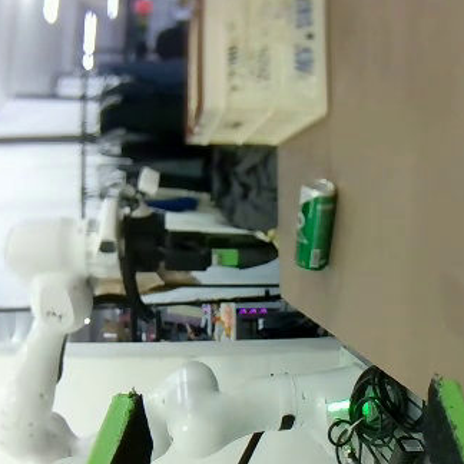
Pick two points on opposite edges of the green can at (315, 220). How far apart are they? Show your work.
Actual size: about 14.2 cm
Endpoints: (311, 270), (320, 180)
Size in the image = sqrt((320 - 311)^2 + (270 - 180)^2) = 90 px
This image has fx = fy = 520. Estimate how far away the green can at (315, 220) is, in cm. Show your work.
Distance = focal length * actual size / size in the image = 520 * 14.2 / 90 = 82.0 cm
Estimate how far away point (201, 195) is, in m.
2.140
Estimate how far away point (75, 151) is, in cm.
226.8
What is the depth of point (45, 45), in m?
3.195
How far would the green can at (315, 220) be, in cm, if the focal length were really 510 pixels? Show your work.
Distance = focal length * actual size / size in the image = 510 * 14.2 / 90 = 80.5 cm
